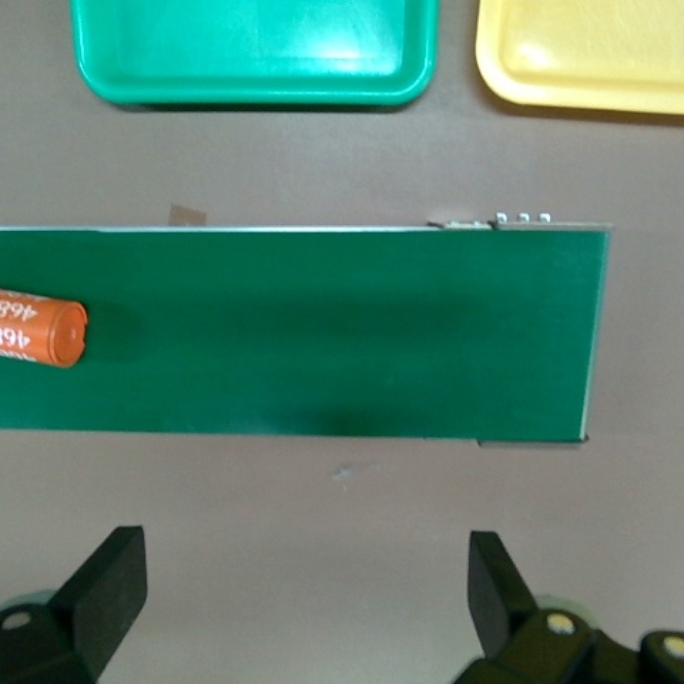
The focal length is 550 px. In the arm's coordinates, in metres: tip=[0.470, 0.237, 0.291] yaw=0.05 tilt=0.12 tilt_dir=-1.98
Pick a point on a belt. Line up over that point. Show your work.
Belt: at (317, 328)
Going straight down, the gripper lands at: (347, 355)
Offset right in the image ≈ -0.021 m
Offset up in the image ≈ 0.019 m
Image right, in the arm's axes = (cos(yaw), sin(yaw)) = (cos(0.05), sin(0.05)) = (0.999, 0.050)
Image up, in the arm's axes = (-sin(yaw), cos(yaw)) = (-0.050, 0.999)
Move = offset right · image right + offset up · image up = -0.021 · (0.999, 0.050) + 0.019 · (-0.050, 0.999) = (-0.022, 0.018) m
Goal = tip + move = (0.470, 0.237) + (-0.022, 0.018) = (0.448, 0.255) m
Length of the move = √((-0.022)² + 0.018²) = 0.028 m
Lined up to begin with (within 0.02 m)? 0.028 ≥ 0.02, so no
